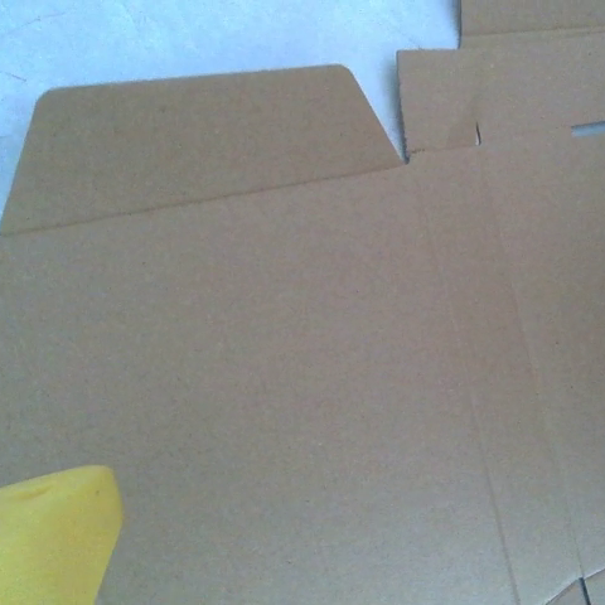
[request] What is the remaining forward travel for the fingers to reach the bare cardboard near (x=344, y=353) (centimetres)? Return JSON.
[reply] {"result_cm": 8.9}
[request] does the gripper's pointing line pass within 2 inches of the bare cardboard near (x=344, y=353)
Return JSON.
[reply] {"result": true}
